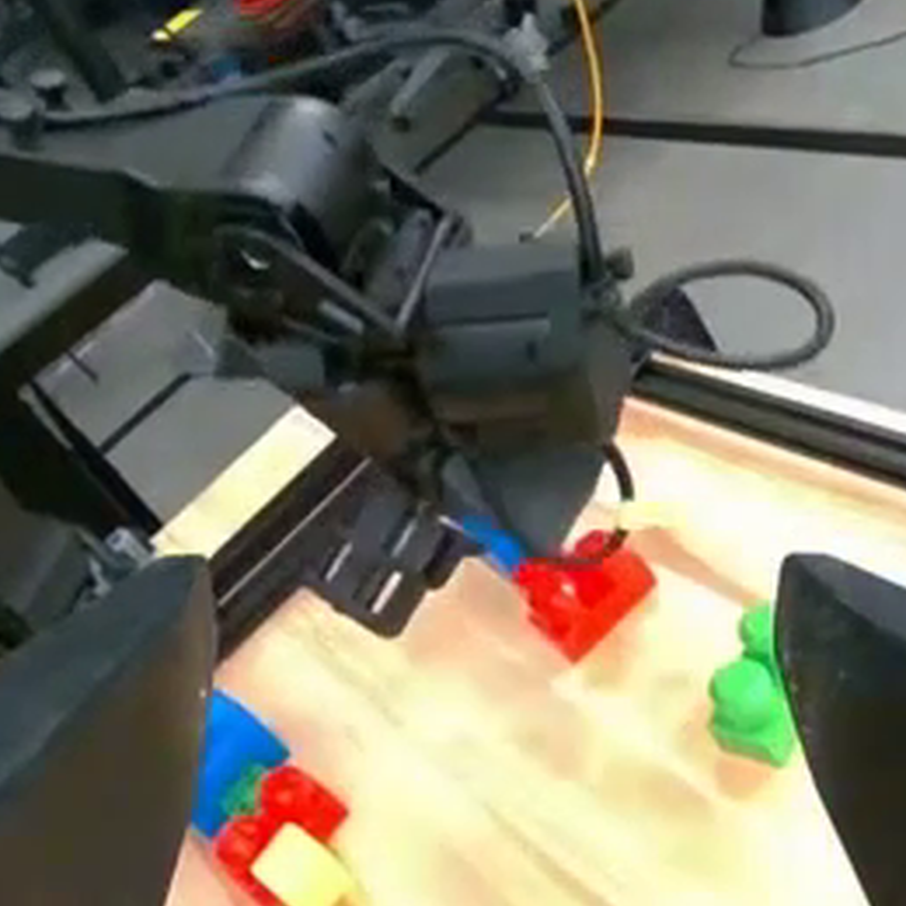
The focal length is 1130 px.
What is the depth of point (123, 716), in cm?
8.1
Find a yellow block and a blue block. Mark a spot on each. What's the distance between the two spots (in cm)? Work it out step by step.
Yellow block: pixel (297, 869), depth ≈ 54.3 cm
Blue block: pixel (245, 747), depth ≈ 61.2 cm
Gap in the image plane ≈ 5.1 cm
Depth gap = 61.2 − 54.3 = 6.9 cm
Straight-line distance = √(gap in the image plane² + depth gap²) = √(5.1² + 6.9²) = 8.6 cm
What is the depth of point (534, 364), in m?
0.393
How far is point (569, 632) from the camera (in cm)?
58.4
